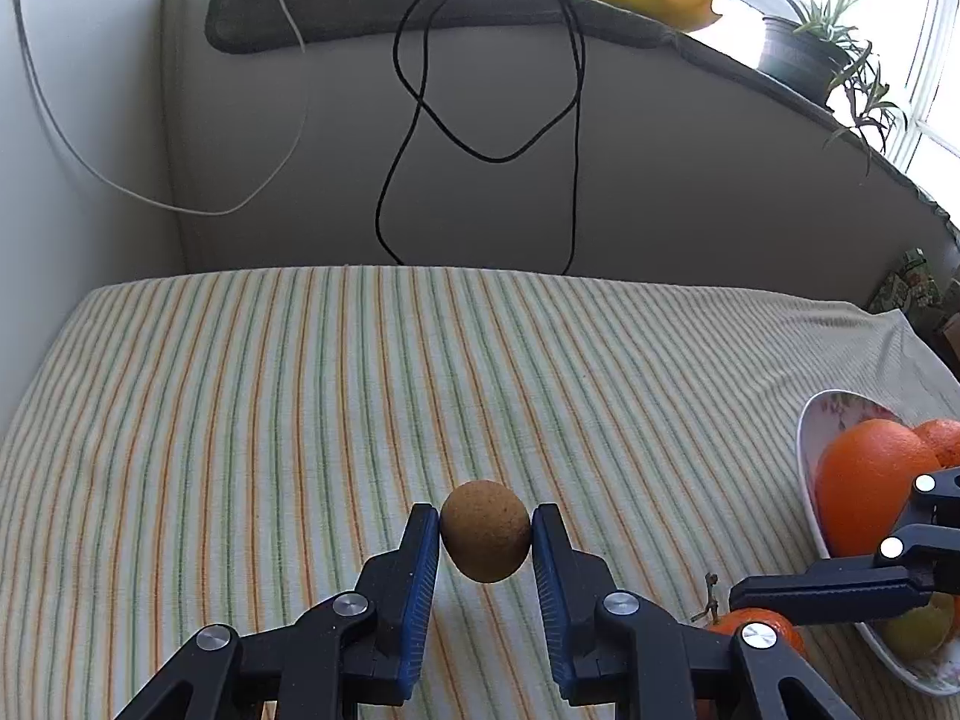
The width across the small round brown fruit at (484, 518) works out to 0.023 meters.
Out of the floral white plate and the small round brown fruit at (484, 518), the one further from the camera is the floral white plate.
